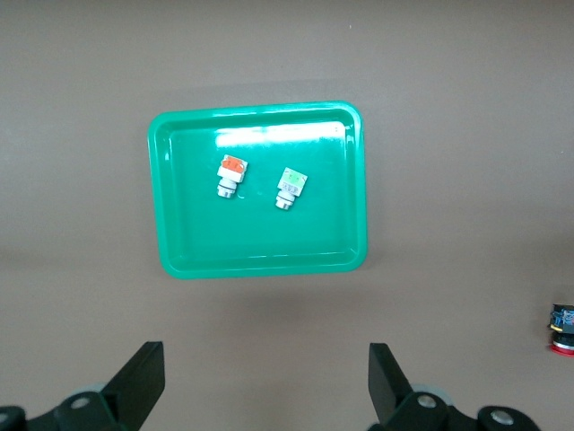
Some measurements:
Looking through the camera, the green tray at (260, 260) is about 22.5 inches away.
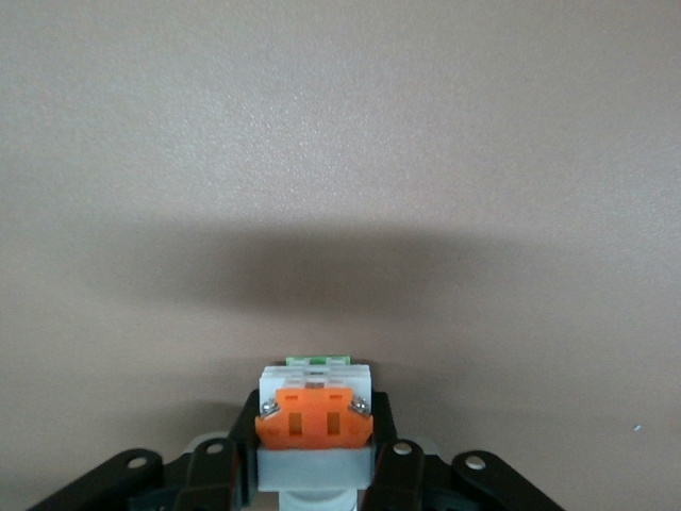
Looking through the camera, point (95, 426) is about 5.9 inches away.
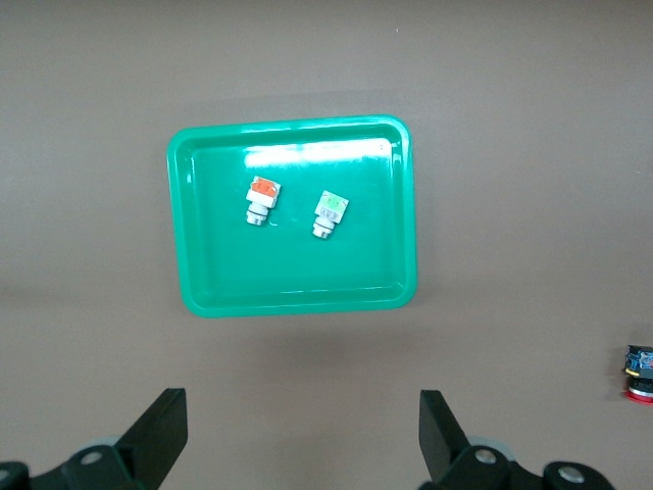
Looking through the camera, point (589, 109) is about 21.2 inches away.
